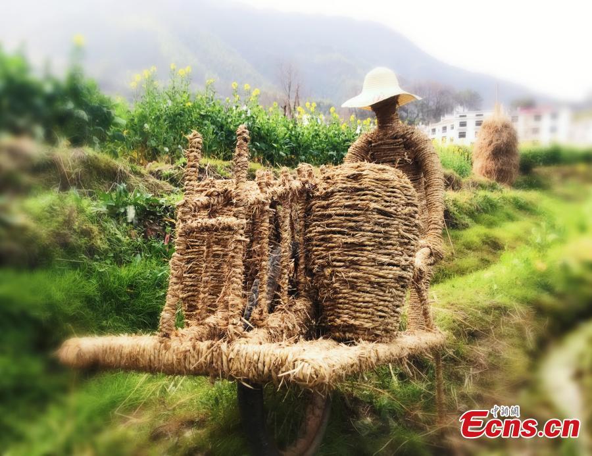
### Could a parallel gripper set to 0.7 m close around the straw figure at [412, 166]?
yes

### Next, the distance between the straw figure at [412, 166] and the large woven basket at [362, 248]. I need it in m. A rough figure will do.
1.1 m

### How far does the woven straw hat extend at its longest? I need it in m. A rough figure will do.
0.4 m

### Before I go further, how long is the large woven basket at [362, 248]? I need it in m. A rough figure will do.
0.6 m

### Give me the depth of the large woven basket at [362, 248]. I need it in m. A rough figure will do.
1.9 m

